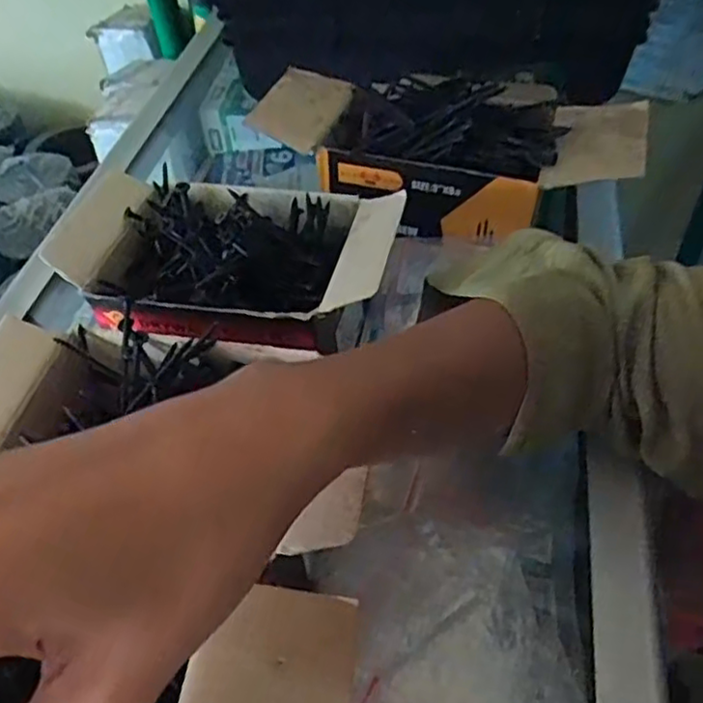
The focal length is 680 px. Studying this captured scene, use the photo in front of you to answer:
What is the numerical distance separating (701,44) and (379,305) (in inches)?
26.42

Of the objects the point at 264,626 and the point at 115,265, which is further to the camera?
the point at 115,265

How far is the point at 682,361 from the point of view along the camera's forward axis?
0.882ft

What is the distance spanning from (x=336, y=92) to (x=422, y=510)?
288mm

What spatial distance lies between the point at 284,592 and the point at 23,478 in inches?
4.28

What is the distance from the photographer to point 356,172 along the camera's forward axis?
41.6 cm

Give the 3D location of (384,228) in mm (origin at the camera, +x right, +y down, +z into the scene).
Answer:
(16, -59, 324)

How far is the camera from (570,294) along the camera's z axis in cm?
27.3

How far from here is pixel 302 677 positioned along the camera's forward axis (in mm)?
198

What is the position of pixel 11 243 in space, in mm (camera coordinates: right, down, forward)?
(-384, -121, 764)

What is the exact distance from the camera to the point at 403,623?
0.869ft

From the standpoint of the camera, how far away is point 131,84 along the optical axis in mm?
777

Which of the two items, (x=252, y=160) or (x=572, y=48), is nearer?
(x=572, y=48)

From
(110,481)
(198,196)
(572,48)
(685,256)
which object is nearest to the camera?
(110,481)

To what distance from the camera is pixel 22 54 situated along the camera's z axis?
1077 mm

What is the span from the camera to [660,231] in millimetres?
903

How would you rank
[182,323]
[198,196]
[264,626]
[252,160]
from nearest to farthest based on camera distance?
[264,626] < [182,323] < [198,196] < [252,160]

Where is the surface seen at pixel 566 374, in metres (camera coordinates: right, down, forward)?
(0.088, 0.009, 0.278)

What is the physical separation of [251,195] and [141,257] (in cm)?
6.9

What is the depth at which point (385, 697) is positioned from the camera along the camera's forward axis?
0.246m

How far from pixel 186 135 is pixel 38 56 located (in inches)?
21.38

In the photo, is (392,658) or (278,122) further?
(278,122)
